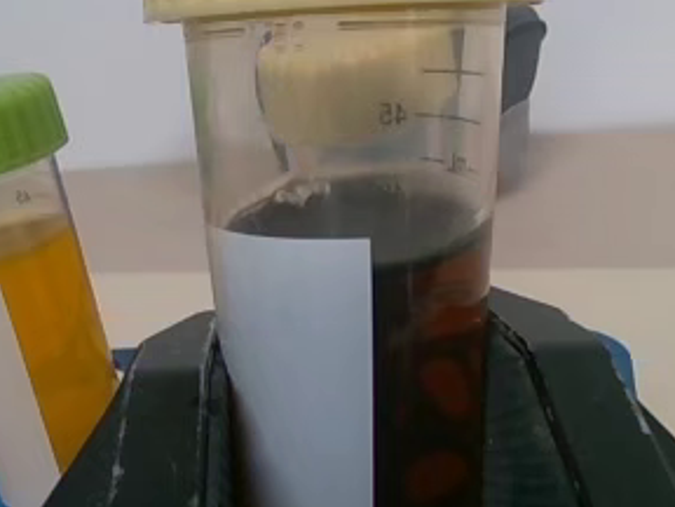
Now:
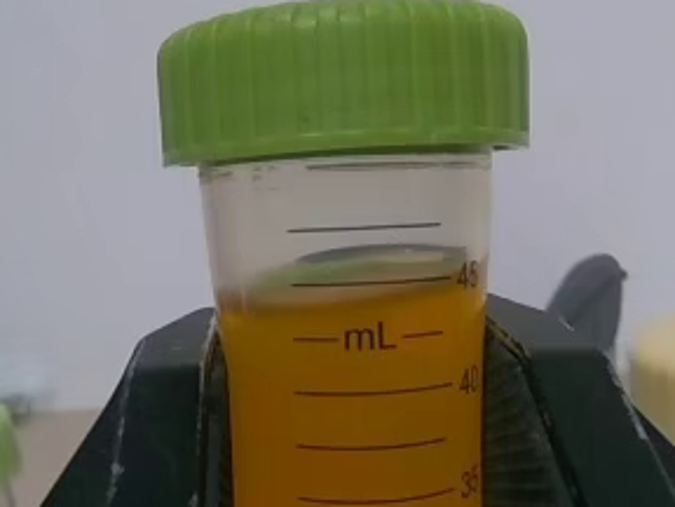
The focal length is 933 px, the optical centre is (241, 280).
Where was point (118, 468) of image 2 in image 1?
on the gripper
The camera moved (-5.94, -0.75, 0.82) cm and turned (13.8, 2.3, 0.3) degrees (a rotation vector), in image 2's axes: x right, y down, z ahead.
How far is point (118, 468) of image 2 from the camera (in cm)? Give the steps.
Same point in image 1: it moves with the camera, so can't triangulate
Depth by eye ≈ 7.0 cm
